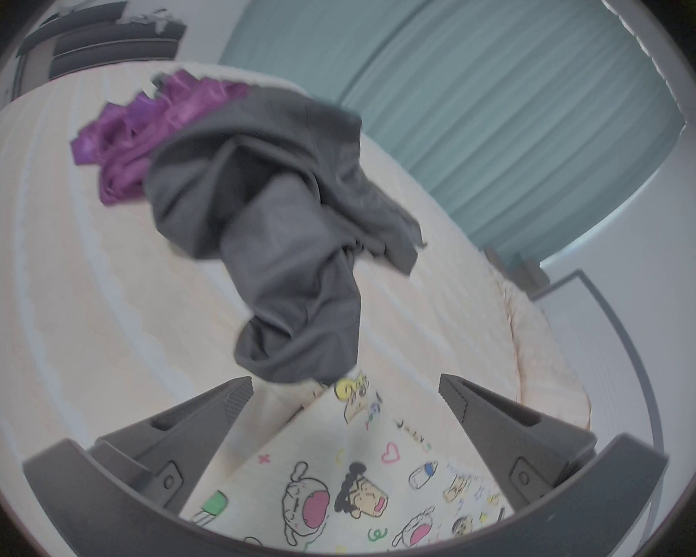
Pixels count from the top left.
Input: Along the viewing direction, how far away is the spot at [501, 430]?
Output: 4.5 cm
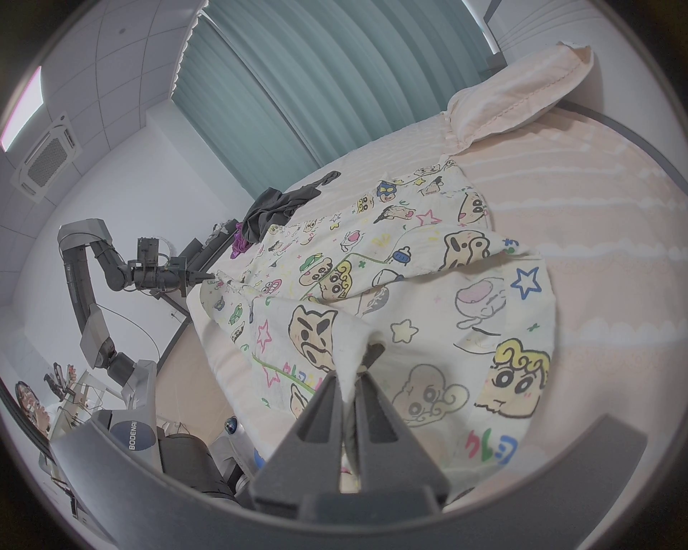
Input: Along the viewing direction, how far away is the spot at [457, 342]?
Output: 10.8 cm
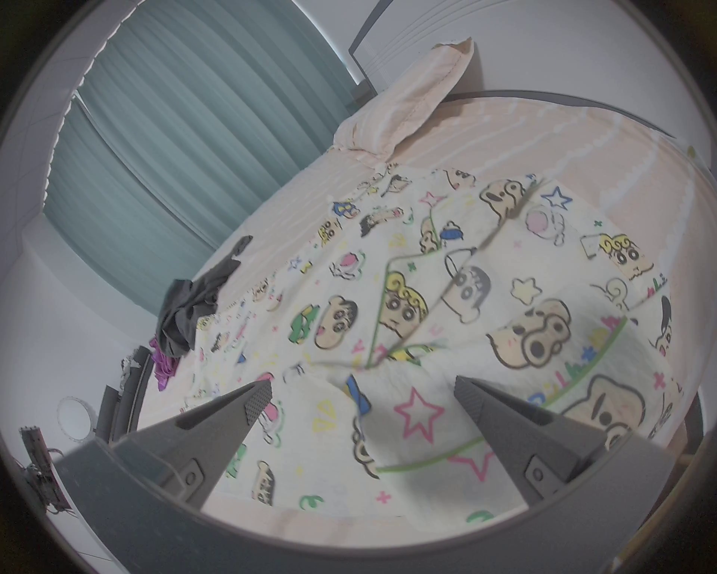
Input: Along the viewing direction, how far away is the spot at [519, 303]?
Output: 10.3 cm
